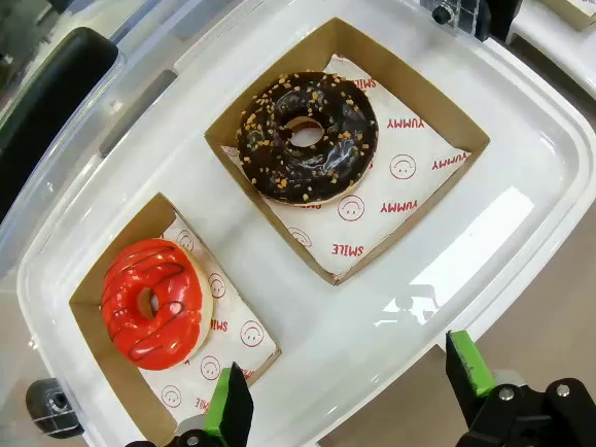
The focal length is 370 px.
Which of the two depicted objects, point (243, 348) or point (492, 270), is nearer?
point (492, 270)

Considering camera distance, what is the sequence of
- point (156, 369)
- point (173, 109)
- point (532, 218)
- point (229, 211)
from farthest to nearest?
point (173, 109) → point (229, 211) → point (156, 369) → point (532, 218)

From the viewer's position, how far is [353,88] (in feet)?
0.743

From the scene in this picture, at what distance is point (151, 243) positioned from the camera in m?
0.244

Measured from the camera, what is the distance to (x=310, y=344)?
236mm

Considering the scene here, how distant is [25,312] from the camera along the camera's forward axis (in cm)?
28.5

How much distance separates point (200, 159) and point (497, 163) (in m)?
0.218

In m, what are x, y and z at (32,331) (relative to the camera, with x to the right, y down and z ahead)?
(-0.251, 0.099, 0.277)

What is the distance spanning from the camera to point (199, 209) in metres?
0.275

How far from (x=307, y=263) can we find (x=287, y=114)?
0.095m

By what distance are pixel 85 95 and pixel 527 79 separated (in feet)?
0.833

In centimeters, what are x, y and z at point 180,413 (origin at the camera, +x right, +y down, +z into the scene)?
(-9.0, 14.3, 24.8)

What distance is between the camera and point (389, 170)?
0.238m

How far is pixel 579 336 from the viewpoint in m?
0.196

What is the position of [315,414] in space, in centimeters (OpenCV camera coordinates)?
(1.1, 12.4, 22.0)

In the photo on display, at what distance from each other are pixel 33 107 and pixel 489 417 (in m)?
0.134

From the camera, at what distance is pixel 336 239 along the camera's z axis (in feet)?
0.782

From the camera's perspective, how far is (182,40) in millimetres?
294

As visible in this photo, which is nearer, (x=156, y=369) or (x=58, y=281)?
(x=156, y=369)

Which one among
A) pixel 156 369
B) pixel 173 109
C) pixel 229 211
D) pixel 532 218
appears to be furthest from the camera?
pixel 173 109

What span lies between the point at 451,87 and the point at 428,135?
4.0cm

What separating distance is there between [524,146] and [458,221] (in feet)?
0.235
